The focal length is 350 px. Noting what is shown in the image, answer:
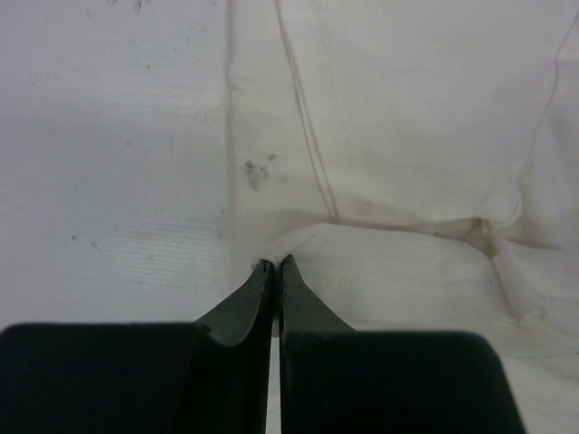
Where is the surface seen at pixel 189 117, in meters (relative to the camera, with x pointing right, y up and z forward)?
(-0.057, 0.056, 0.190)

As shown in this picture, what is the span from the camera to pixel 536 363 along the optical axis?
0.707 ft

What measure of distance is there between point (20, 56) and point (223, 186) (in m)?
0.119

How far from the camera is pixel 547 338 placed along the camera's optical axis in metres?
0.189

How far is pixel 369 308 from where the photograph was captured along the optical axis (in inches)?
7.42

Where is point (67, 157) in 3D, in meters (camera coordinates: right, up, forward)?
(-0.124, 0.034, 0.189)

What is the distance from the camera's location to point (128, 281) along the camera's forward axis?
0.685ft

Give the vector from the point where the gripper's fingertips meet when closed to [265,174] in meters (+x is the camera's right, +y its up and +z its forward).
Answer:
(-0.008, 0.050, 0.049)

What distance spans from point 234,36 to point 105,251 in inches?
5.52

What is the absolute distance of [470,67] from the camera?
188 mm

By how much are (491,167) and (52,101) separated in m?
0.238

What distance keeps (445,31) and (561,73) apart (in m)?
0.069

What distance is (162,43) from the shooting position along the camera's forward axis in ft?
0.593

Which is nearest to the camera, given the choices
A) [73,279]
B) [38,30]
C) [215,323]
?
[215,323]

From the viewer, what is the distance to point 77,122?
0.609ft

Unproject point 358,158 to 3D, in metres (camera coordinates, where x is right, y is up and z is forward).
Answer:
(0.035, 0.034, 0.194)

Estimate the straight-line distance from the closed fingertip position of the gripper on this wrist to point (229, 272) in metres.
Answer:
0.072

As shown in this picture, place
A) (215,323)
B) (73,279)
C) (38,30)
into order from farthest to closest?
(73,279) > (38,30) > (215,323)

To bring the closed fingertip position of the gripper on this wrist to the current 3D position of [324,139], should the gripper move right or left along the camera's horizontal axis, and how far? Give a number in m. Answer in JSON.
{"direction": "right", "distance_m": 0.024}

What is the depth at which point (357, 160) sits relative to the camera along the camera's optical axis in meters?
0.194

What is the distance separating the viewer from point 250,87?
189mm

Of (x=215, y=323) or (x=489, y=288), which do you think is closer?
(x=215, y=323)

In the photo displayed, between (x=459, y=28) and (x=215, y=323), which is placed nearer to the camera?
(x=215, y=323)

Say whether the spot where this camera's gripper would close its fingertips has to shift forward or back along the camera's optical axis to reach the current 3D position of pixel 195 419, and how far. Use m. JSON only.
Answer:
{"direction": "back", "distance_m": 0.110}

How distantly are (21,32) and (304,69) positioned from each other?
0.467 ft

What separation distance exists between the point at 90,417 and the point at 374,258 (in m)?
0.169
